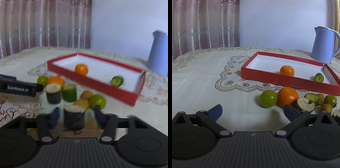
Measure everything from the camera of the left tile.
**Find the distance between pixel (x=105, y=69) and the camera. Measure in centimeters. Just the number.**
38.4

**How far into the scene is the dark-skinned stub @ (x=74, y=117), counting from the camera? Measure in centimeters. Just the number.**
13.8

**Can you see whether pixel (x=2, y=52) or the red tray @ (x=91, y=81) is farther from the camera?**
pixel (x=2, y=52)

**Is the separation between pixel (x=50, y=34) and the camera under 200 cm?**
yes

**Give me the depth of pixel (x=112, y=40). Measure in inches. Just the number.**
45.0

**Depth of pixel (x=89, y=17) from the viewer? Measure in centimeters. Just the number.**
119.2

